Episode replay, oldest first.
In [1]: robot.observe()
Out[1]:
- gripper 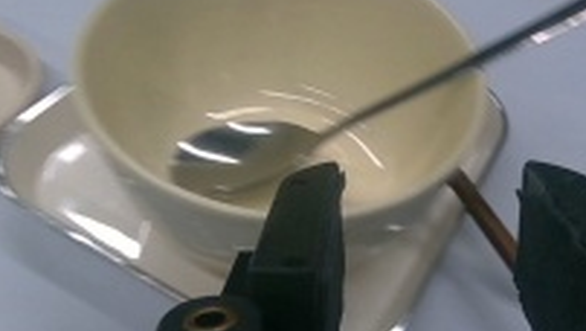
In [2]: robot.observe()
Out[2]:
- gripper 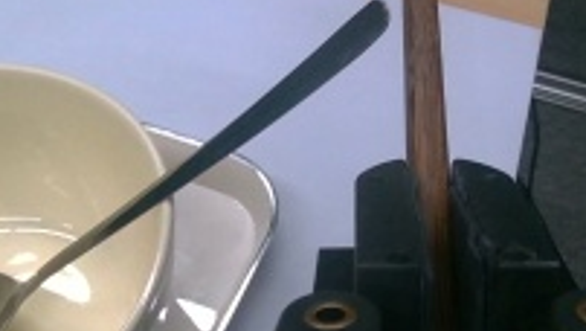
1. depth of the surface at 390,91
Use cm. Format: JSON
{"result_cm": 29.0}
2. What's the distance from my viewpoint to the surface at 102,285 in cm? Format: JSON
{"result_cm": 21.1}
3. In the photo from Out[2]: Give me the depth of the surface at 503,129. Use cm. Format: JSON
{"result_cm": 27.6}
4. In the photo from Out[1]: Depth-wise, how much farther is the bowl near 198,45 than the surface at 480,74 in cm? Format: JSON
{"result_cm": 4.4}
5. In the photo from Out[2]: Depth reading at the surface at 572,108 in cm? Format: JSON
{"result_cm": 118.3}
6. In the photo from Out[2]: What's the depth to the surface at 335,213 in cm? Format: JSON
{"result_cm": 24.8}
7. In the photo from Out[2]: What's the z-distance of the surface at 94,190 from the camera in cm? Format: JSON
{"result_cm": 20.5}
